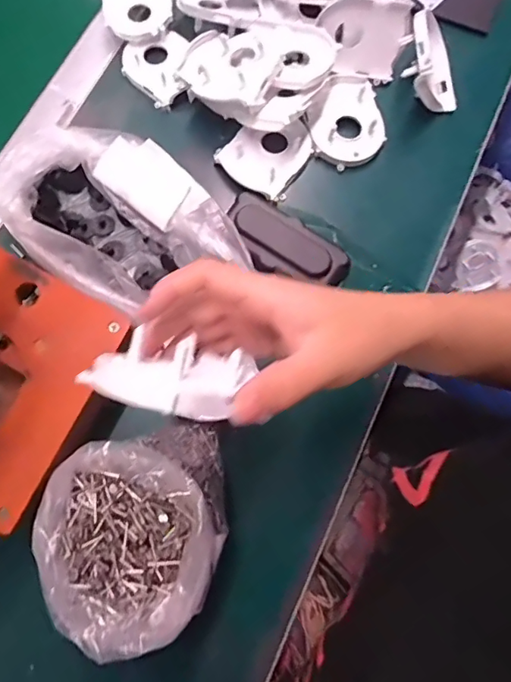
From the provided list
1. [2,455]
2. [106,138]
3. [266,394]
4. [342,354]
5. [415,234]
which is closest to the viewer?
[266,394]

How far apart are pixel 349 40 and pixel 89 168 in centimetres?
26.4

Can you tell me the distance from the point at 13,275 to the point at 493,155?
0.75m

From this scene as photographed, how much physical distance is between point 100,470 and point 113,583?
61 mm

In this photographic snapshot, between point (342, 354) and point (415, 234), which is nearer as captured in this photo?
point (342, 354)

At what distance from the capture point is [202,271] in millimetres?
250

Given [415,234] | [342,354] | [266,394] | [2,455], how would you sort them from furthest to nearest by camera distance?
[415,234] > [2,455] > [342,354] > [266,394]

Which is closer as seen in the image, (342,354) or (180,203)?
(342,354)

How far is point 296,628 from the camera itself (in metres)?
0.39

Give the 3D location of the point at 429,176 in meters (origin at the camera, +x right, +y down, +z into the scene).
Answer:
(0.154, -0.150, 0.447)

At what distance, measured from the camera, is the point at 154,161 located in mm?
395

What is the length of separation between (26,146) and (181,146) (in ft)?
0.45

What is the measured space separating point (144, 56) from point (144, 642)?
1.475ft

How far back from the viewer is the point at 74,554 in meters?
0.32

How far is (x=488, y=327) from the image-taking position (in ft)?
1.02

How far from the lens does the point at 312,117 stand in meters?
0.42

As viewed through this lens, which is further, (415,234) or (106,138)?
(415,234)

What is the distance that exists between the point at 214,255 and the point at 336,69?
22.7cm

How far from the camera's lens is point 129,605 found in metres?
0.31

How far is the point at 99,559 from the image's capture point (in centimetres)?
31.7

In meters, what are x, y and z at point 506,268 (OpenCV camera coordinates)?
(0.386, -0.122, 0.818)

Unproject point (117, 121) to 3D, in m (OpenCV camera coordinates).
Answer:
(-0.130, -0.207, 0.432)

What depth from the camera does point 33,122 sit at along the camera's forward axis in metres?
0.43
